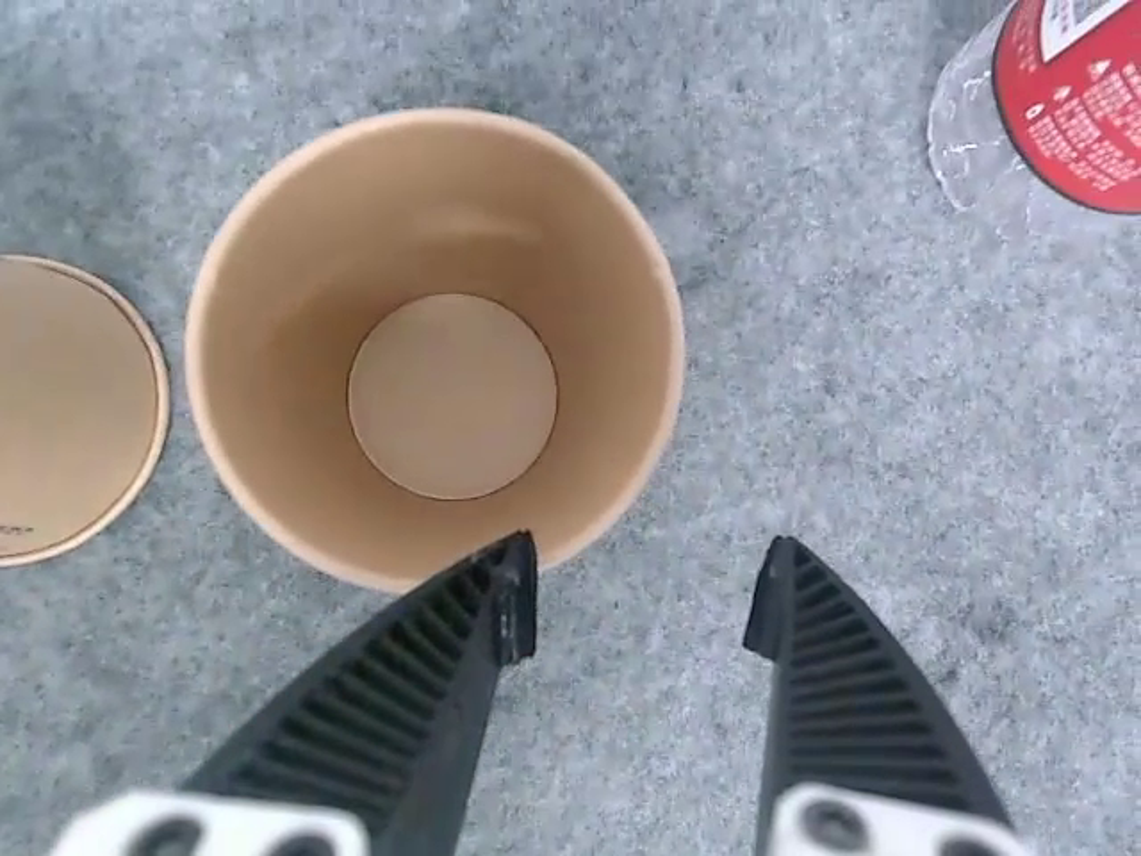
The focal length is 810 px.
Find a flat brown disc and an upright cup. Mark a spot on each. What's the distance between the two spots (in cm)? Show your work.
Flat brown disc: pixel (63, 409), depth ≈ 19.3 cm
Upright cup: pixel (439, 348), depth ≈ 20.1 cm
Offset across the image ≈ 8.9 cm
Depth offset = 20.1 − 19.3 = 0.8 cm
Total distance = √(offset across the image² + depth offset²) = √(8.9² + 0.8²) = 8.9 cm
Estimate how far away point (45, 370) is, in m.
0.193
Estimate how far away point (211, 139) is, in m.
0.197
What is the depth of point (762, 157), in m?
0.208
